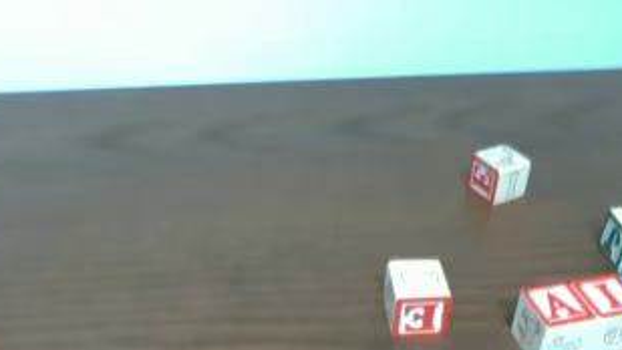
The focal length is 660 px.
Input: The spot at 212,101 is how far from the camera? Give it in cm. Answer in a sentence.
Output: The distance from the camera to the spot at 212,101 is 59.1 centimetres.
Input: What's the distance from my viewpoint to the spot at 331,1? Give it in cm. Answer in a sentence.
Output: The camera is separated from the spot at 331,1 by 63.1 centimetres.
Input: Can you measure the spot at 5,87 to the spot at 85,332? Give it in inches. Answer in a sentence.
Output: The segment joining the spot at 5,87 and the spot at 85,332 has a length of 14.3 inches.
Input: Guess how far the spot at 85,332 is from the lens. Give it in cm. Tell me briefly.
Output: The spot at 85,332 sits 34.9 centimetres from the camera.
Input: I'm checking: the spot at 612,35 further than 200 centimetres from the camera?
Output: No.
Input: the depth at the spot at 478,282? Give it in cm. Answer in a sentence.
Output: The estimated depth of the spot at 478,282 from the camera is 38.6 centimetres.
